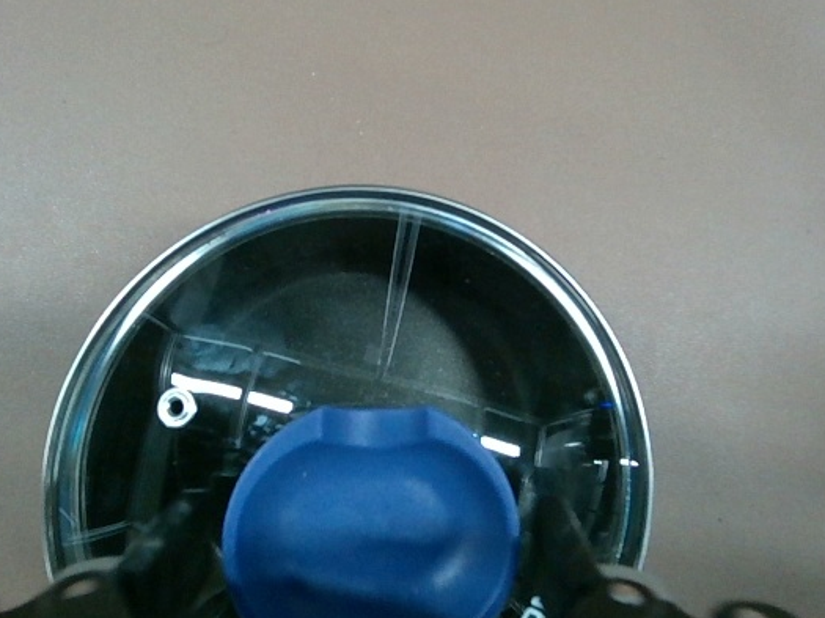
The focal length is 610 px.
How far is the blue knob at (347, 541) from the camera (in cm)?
12.5
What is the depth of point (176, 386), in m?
0.194
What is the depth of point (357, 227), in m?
0.189
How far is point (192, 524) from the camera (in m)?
0.143
